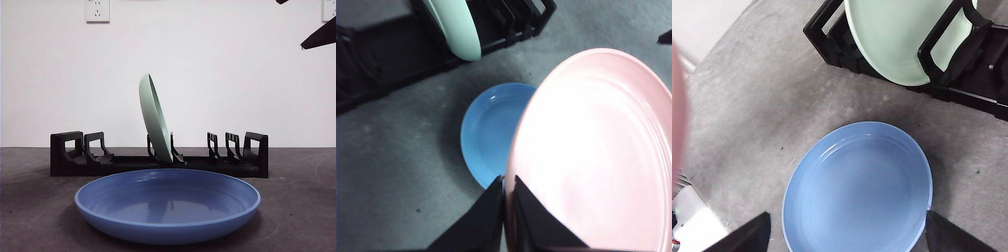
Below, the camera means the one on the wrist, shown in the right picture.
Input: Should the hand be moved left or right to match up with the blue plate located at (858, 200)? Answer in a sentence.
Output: Aligning the TCP with the blue plate located at (858, 200) requires a shift to the right.
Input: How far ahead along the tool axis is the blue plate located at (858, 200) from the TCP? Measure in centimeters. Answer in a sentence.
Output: The gripper's remaining advance to be level with the blue plate located at (858, 200) is 20.7 centimeters.
